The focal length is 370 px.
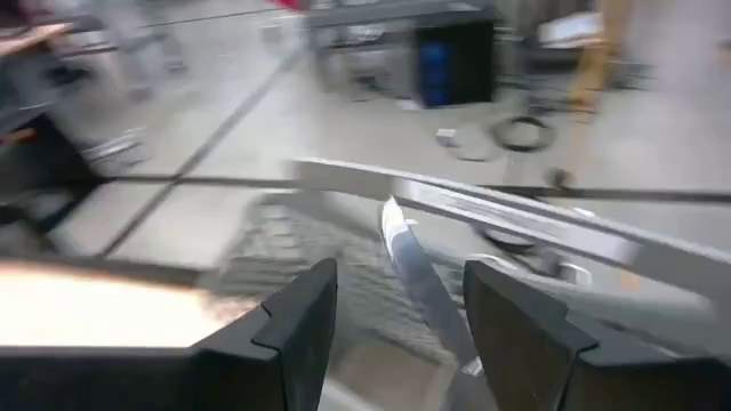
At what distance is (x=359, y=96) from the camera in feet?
8.813

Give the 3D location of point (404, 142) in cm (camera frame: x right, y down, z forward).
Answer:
(22.4, -38.9, 218.1)

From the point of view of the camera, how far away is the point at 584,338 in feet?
0.202

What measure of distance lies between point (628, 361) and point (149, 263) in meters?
0.499

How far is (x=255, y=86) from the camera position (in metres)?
3.112

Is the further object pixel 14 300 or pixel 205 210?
pixel 205 210

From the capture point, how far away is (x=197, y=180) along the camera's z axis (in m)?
2.188

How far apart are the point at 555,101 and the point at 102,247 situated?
8.876 ft

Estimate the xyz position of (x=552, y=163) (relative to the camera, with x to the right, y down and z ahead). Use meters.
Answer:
(0.933, -0.223, 1.851)

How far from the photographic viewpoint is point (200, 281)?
0.424m

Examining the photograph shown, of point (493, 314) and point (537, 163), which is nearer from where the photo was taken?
point (493, 314)

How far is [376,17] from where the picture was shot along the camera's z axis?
2.304 meters

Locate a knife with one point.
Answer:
[417, 272]

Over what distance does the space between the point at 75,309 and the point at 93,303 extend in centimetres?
2.0

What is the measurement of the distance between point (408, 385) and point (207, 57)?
4.263 metres

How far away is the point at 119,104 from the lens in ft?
10.688

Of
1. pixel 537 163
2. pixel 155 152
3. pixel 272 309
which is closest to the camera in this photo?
pixel 272 309

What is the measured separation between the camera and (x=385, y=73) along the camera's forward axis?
9.396 feet
